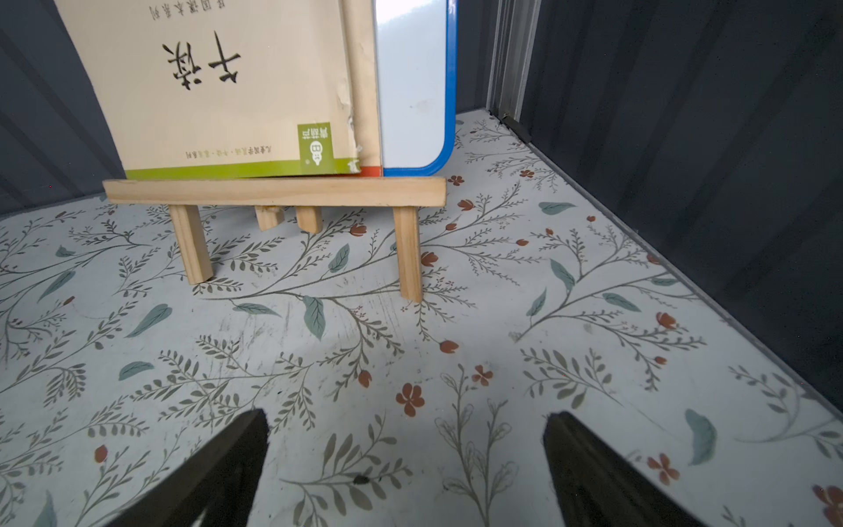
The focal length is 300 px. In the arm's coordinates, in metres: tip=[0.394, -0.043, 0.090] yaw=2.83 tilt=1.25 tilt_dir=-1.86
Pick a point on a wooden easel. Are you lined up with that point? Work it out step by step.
Wooden easel: at (273, 192)
Going straight down, the gripper lands at: (420, 481)
Offset right in the picture ≈ -0.077 m
Offset up in the picture ≈ 0.111 m
Picture right, in the arm's axes = (cos(yaw), sin(yaw)) = (cos(2.83), sin(2.83)) = (-0.952, 0.307)
Picture up, in the arm's axes = (-sin(yaw), cos(yaw)) = (-0.307, -0.952)
Move = offset right × picture right + offset up × picture up = -0.077 × (-0.952, 0.307) + 0.111 × (-0.307, -0.952) = (0.039, -0.129) m
Goal = tip + move = (0.394, -0.043) + (0.039, -0.129) = (0.433, -0.172) m
Length of the move = √(0.039² + (-0.129)²) = 0.135 m
Lined up (within 0.02 m)? 0.135 ≥ 0.02, so no
